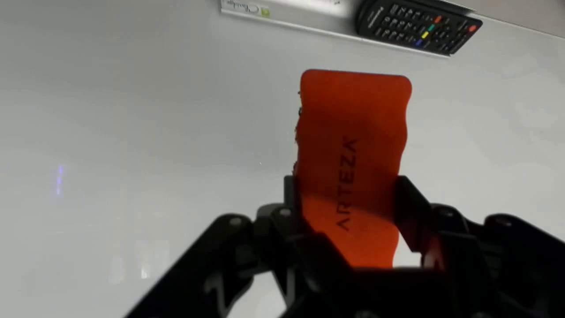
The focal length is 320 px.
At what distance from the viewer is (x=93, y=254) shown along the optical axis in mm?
293

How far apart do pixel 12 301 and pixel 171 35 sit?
26.8cm

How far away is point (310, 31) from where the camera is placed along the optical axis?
1.158 feet

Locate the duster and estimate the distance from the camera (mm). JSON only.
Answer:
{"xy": [353, 111], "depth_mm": 149}

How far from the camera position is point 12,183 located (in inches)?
10.16

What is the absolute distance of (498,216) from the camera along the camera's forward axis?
121 millimetres

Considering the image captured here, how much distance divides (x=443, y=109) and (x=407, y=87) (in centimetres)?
34.9

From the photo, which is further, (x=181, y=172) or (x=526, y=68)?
(x=526, y=68)

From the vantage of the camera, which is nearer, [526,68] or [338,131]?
[338,131]

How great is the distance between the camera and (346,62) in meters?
0.380

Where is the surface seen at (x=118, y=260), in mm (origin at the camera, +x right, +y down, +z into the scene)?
(-156, 95, 304)

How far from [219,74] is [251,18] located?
0.217 ft

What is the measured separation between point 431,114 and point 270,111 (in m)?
0.237

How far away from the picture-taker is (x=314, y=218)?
0.510 ft

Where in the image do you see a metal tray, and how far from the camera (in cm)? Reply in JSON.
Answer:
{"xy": [300, 17], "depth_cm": 34.4}

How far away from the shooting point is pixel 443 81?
1.466ft

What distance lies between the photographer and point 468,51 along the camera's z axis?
45.4 centimetres

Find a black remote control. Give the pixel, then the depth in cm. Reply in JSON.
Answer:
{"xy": [417, 26], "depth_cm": 37.5}

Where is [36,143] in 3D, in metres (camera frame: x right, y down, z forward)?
(-0.201, -0.013, 0.262)

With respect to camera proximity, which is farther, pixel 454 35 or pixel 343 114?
pixel 454 35
